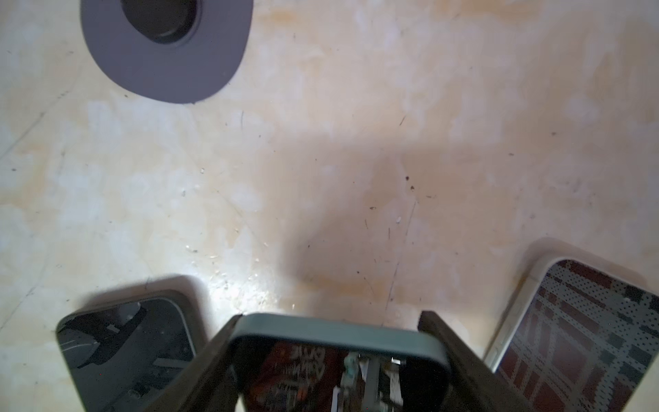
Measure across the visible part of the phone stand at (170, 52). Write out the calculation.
Physical span ≈ 7.8 cm
Edges: (89, 52), (244, 52)
Apparent span = 244 - 89 = 155 px
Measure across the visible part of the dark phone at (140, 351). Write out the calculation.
Physical span ≈ 7.4 cm
Edges: (70, 373), (203, 332)
Apparent span = √((203 - 70)² + (373 - 332)²) = 139 px
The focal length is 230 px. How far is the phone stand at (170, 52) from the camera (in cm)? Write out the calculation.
Depth = focal length × physical span / apparent span = 230 × 7.8 / 155 = 11.6 cm
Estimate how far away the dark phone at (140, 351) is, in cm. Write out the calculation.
Depth = focal length × physical span / apparent span = 230 × 7.4 / 139 = 12.2 cm
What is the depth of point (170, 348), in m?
0.122
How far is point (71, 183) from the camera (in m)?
0.122
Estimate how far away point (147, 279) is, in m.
0.127
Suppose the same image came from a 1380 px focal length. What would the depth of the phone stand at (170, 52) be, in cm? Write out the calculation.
Depth = focal length × physical span / apparent span = 1380 × 7.8 / 155 = 69.4 cm
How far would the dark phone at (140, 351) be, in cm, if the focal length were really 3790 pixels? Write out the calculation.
Depth = focal length × physical span / apparent span = 3790 × 7.4 / 139 = 201.8 cm
